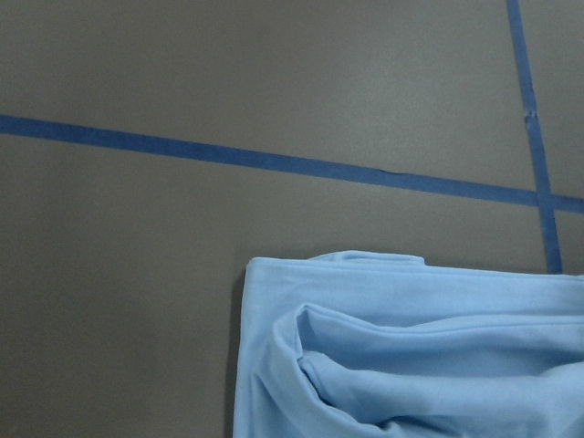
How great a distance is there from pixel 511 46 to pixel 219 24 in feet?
0.64

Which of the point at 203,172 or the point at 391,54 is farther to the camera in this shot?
the point at 391,54

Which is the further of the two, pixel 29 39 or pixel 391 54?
pixel 391 54

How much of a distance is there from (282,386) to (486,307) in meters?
0.12

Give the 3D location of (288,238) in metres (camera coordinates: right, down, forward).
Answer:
(-0.002, 0.009, 0.217)

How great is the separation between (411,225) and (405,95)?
0.268ft

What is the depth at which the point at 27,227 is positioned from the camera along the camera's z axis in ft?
0.65

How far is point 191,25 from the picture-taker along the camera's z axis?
0.797 feet

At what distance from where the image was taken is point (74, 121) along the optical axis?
21.8 centimetres

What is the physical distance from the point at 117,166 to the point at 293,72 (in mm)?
111

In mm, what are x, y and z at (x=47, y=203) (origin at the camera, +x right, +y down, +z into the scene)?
(-117, -8, 203)

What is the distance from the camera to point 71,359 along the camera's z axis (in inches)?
7.36

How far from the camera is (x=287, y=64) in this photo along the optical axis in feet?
0.81

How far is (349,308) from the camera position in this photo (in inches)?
8.27

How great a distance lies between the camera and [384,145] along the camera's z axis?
243 millimetres

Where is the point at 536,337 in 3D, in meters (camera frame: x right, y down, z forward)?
(0.127, 0.060, 0.221)

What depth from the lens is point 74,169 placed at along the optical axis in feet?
0.69

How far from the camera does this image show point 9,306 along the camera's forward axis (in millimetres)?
188

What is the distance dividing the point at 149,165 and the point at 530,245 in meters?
0.22

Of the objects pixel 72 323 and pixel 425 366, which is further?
pixel 425 366

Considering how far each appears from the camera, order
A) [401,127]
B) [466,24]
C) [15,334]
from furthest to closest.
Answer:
[466,24]
[401,127]
[15,334]

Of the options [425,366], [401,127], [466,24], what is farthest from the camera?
[466,24]

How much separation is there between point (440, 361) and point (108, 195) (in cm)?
18.5
